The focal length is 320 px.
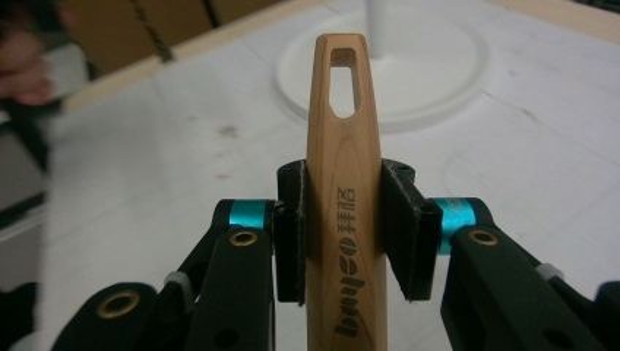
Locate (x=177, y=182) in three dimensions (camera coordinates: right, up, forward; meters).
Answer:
(-0.111, -0.006, 0.266)

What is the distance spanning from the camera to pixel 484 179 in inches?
8.52

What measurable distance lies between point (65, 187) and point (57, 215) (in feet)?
0.108

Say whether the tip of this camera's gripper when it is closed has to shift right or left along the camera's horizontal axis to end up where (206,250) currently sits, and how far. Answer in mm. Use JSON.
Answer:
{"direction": "left", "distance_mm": 33}

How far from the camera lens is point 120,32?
4.779 feet

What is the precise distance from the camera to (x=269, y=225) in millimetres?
78

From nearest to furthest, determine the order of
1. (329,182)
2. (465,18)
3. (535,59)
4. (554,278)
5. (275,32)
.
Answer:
1. (554,278)
2. (329,182)
3. (535,59)
4. (465,18)
5. (275,32)

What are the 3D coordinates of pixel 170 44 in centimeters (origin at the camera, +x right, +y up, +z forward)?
(-70.1, 65.6, 158.9)

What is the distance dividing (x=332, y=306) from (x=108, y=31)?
1.773 meters

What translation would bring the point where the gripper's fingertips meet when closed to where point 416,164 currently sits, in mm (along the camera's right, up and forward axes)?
(69, 14, 122)

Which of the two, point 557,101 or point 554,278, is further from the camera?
point 557,101

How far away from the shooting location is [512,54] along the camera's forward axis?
29.9 centimetres

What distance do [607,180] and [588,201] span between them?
0.022 meters

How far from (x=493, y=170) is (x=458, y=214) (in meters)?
0.171

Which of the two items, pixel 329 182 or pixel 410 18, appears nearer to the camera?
pixel 329 182

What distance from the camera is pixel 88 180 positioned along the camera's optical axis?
11.34 inches

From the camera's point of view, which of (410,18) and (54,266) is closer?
(54,266)

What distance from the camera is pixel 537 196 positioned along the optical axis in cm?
20.1

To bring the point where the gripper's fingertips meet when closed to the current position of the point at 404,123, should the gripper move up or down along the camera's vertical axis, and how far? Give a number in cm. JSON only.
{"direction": "up", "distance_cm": 4.8}

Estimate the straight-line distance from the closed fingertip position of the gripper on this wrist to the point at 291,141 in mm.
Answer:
167

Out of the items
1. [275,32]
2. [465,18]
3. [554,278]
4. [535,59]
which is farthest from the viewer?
[275,32]

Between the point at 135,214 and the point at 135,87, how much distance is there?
0.681 feet

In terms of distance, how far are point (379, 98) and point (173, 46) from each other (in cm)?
162.7

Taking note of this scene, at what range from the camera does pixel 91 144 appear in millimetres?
325

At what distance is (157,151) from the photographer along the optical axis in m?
0.298

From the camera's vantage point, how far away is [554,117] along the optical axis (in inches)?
9.47

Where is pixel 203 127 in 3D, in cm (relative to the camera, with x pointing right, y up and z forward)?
(-10.3, 4.6, 30.8)
